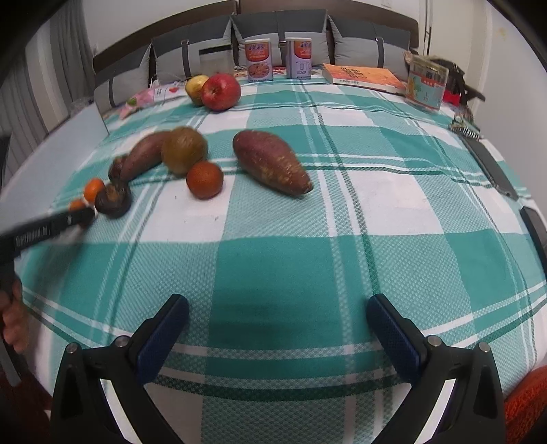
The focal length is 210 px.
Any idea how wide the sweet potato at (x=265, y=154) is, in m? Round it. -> 0.04
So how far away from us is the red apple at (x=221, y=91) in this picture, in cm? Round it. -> 27
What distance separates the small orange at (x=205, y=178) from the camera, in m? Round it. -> 0.16
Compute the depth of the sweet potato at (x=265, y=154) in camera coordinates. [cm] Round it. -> 15
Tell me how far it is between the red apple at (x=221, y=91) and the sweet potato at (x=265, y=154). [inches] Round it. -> 8
